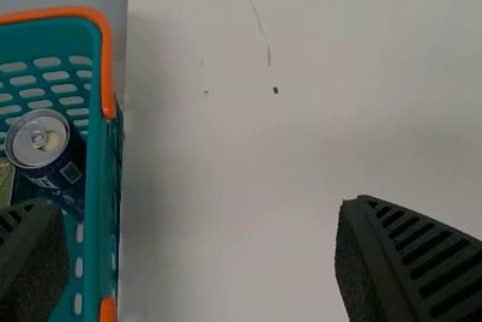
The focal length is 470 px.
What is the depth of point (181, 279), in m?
0.330
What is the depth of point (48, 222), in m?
0.107
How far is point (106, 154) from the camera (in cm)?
31.3
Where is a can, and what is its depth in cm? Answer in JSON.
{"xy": [44, 148], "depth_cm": 37.3}
